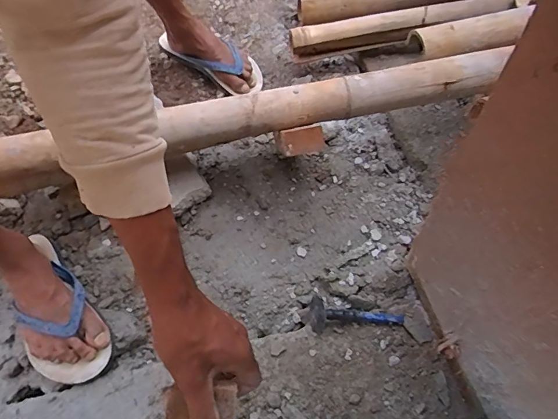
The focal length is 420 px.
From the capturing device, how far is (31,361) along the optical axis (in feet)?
2.01

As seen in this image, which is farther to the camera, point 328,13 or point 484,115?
point 328,13

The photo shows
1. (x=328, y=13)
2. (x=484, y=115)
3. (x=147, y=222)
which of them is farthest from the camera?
(x=328, y=13)

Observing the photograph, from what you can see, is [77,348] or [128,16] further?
[77,348]

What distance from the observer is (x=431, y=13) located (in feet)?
3.09

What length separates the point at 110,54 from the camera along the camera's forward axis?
0.28m

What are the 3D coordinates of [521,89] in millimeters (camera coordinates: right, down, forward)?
(229, -114, 402)

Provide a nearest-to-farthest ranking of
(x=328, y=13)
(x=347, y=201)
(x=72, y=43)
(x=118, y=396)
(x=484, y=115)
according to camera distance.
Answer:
(x=72, y=43) < (x=484, y=115) < (x=118, y=396) < (x=347, y=201) < (x=328, y=13)

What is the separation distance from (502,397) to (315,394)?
0.24 metres

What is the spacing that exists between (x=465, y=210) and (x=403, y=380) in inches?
10.97

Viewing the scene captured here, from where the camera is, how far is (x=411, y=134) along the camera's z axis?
2.811ft

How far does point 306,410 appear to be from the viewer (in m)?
0.59

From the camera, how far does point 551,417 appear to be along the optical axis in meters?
0.42

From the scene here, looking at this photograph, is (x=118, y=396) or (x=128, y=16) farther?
(x=118, y=396)

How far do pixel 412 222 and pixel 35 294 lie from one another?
623 mm

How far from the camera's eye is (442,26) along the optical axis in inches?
31.22

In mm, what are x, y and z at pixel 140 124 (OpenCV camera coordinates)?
(-100, -61, 308)

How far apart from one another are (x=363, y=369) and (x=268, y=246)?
0.830 ft

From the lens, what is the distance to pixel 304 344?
25.20 inches

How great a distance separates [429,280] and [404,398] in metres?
0.17

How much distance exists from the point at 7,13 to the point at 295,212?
574 millimetres

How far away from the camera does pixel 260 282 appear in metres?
0.71

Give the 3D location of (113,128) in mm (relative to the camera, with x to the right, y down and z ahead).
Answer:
(-115, -56, 294)
